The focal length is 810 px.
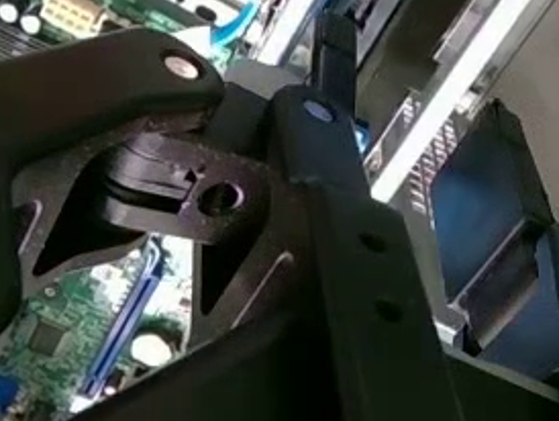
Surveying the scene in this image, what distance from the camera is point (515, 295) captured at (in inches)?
4.81

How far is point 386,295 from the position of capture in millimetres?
84

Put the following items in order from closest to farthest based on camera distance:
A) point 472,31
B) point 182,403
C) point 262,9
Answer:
point 182,403 < point 472,31 < point 262,9

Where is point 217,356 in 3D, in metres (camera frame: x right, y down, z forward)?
(-0.006, 0.014, 0.079)

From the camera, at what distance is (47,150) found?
0.282ft

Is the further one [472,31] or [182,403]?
[472,31]

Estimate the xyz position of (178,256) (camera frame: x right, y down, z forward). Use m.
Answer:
(-0.046, 0.021, 0.382)

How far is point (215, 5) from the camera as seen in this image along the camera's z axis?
320 millimetres

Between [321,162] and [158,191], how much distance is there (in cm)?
2.2

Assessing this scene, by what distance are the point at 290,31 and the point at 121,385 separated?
29.1 cm

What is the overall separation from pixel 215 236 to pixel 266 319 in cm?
2.9

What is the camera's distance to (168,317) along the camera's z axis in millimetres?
402

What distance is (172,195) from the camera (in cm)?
10.9

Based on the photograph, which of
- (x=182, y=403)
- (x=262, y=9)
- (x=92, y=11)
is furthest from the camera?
(x=92, y=11)

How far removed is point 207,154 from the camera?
0.349ft

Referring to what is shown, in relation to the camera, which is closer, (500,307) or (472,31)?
(500,307)

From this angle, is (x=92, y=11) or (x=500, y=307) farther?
(x=92, y=11)

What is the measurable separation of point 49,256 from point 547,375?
6.4cm

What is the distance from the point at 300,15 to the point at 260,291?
3.66 inches

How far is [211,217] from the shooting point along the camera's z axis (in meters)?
0.112

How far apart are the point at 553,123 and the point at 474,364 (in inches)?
7.47

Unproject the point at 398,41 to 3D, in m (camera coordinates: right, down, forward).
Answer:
(0.026, -0.037, 0.174)

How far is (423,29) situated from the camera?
172 millimetres
